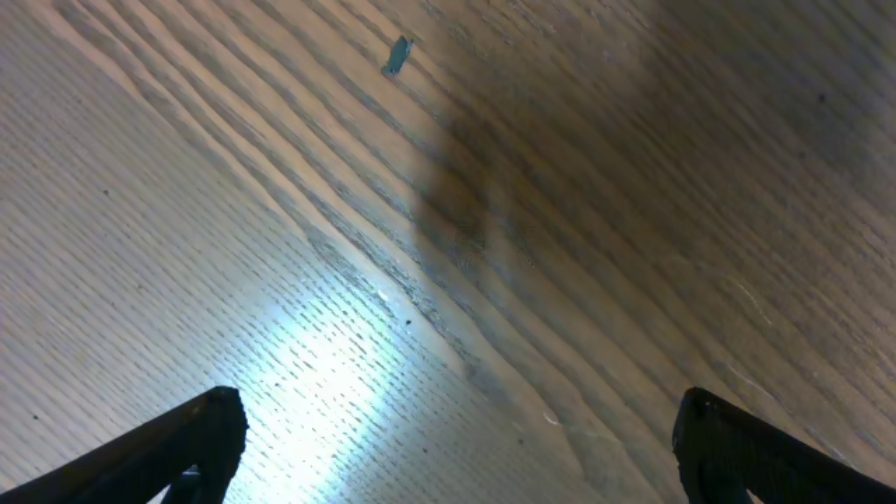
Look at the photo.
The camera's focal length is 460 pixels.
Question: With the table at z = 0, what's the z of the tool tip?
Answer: Roughly 8.2 centimetres

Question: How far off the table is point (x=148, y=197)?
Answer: Roughly 0.0 centimetres

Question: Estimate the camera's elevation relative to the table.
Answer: Roughly 17.1 centimetres

